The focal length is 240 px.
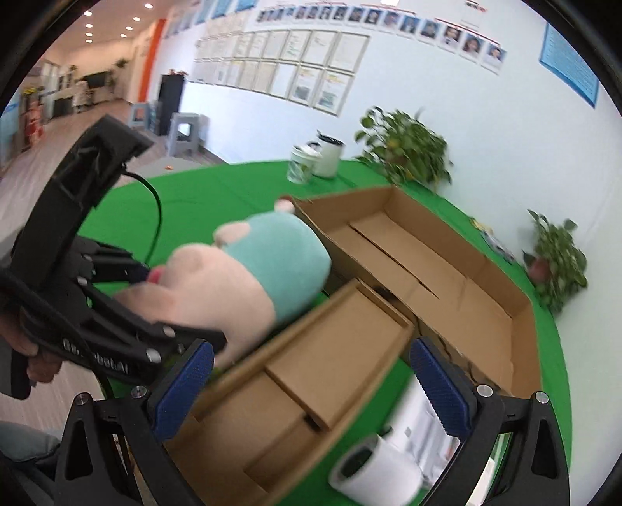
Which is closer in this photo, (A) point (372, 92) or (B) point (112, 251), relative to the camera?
(B) point (112, 251)

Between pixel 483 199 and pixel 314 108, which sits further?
pixel 314 108

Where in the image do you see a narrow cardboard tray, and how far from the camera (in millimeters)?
(311, 382), 194 millimeters

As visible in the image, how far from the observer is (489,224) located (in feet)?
3.347

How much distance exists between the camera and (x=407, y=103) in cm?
104.6

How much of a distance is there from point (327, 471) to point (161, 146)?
11.380 feet

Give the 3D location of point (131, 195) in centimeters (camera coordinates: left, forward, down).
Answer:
(38.3, 38.2, -16.0)

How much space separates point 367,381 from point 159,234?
1.199ft

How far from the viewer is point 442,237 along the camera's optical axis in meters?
0.529

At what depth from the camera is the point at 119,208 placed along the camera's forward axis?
0.343m

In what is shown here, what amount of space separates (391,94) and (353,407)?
1.525 meters

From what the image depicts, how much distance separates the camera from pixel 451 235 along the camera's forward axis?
51.1cm

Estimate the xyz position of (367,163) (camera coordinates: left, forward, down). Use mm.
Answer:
(-271, 1068, -523)

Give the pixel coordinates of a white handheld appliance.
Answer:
(381, 463)

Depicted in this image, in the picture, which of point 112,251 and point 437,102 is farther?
point 437,102

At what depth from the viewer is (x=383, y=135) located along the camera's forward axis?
3.335ft

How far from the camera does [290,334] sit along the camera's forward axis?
21.1 centimetres

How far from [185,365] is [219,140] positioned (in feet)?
9.035

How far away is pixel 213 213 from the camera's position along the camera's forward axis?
0.415 meters
